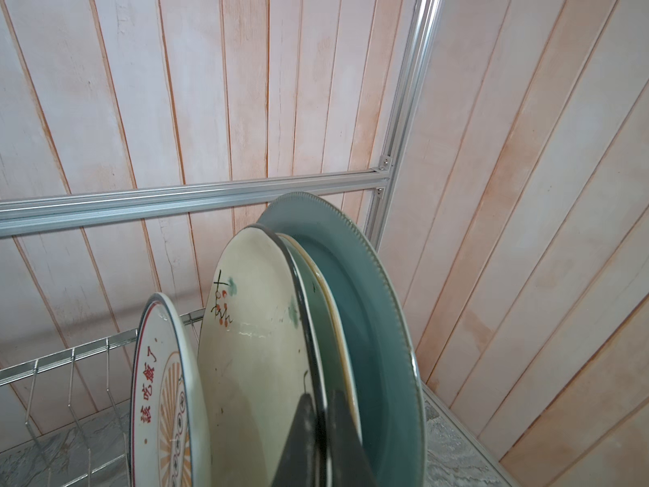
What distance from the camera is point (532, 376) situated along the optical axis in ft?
1.578

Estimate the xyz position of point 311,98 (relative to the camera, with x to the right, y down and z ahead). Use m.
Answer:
(-0.024, -0.238, 0.487)

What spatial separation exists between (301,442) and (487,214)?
53.4cm

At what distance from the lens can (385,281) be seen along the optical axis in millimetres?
125

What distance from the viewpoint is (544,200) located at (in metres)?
0.429

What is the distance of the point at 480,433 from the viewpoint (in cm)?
57.7

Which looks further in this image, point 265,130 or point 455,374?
point 455,374

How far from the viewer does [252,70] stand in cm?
42.0

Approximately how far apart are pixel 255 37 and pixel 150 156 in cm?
22.3

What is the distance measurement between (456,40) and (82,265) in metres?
0.702

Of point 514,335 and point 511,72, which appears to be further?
point 514,335

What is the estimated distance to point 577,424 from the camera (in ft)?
1.439

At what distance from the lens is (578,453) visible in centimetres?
44.3

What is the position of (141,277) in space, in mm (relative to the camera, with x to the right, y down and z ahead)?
(-312, 54, 459)

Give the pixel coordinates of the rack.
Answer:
[46,364]

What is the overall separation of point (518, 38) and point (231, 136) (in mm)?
462

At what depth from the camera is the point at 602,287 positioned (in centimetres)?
39.0
